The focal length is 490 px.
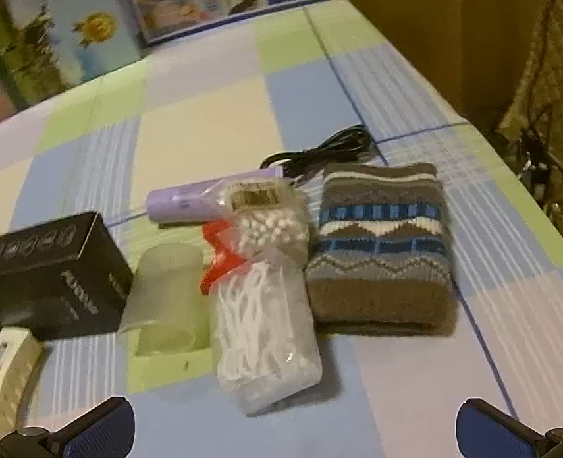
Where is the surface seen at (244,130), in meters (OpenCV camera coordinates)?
(-0.036, -0.095, 0.467)

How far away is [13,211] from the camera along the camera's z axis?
1.549 ft

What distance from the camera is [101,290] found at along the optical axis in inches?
11.99

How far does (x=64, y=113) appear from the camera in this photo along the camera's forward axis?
1.949 feet

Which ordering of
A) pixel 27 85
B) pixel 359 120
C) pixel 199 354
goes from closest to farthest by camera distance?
pixel 199 354
pixel 359 120
pixel 27 85

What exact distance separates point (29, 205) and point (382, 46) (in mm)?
425

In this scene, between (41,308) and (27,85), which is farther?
(27,85)

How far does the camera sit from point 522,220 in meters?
0.325

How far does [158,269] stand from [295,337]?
0.413 feet

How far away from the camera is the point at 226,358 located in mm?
267

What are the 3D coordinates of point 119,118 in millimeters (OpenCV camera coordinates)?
(-188, -130, 543)

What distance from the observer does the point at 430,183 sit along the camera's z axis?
1.108 feet

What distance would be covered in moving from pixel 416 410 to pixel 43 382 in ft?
0.840

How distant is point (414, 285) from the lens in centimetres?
27.4

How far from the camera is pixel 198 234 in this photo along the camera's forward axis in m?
0.386

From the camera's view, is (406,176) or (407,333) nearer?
(407,333)

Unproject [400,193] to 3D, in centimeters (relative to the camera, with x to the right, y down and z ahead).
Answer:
(8.1, -2.5, 32.9)

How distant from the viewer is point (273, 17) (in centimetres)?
64.9

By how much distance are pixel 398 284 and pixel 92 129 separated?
42.1 cm

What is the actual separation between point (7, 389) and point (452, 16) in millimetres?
894

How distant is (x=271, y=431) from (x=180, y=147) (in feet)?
0.998

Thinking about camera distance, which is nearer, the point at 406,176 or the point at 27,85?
the point at 406,176

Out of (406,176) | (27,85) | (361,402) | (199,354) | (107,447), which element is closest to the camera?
(107,447)
